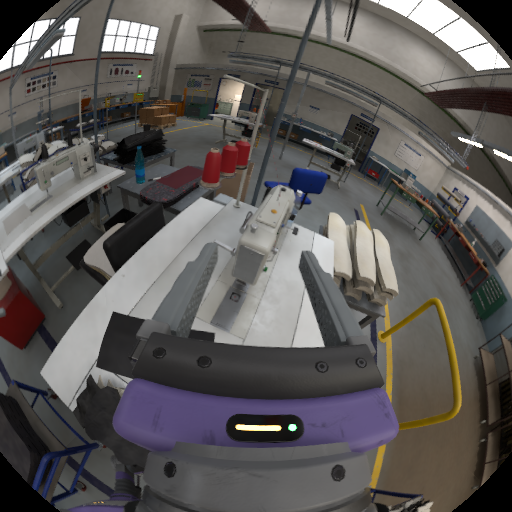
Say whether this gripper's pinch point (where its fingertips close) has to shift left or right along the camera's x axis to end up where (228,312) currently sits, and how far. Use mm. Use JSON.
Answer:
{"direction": "left", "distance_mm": 96}

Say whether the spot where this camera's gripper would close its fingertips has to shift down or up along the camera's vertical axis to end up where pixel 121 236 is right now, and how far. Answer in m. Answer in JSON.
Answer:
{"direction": "up", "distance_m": 0.075}

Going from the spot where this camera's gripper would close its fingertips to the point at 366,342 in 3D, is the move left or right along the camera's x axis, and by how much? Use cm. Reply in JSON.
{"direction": "right", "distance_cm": 4.7}

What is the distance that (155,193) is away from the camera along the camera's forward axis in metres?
1.219

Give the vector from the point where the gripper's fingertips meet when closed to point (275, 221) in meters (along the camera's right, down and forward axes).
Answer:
(0.059, -0.109, 0.437)

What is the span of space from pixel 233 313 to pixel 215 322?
2.80 inches

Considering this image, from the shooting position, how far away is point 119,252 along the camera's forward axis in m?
0.630

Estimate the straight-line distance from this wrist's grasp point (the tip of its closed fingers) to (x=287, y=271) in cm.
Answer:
68.3

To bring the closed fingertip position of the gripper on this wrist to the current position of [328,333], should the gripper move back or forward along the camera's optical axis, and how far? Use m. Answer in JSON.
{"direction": "back", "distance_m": 0.078}

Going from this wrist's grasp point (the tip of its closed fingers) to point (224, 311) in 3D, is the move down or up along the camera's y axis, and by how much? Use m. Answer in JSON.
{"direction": "down", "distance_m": 0.189}

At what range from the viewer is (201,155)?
353.5 centimetres

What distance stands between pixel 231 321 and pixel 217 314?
52 mm

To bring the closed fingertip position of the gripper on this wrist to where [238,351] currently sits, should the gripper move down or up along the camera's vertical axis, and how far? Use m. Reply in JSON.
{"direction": "down", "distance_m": 0.031}

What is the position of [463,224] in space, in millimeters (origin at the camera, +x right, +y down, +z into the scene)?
(6991, -1061, 3769)

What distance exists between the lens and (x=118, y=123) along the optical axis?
206.64 inches

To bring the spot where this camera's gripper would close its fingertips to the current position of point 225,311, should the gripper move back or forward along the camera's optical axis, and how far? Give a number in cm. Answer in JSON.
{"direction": "forward", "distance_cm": 46.6}

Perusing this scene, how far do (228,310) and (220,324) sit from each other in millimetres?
62

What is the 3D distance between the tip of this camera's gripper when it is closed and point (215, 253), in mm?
39

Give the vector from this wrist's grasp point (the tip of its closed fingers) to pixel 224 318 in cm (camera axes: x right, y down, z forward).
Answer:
(-10.7, 20.8, 44.8)

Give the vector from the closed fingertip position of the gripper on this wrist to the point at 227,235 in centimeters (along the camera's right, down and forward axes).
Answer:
(-13.6, -9.5, 73.1)
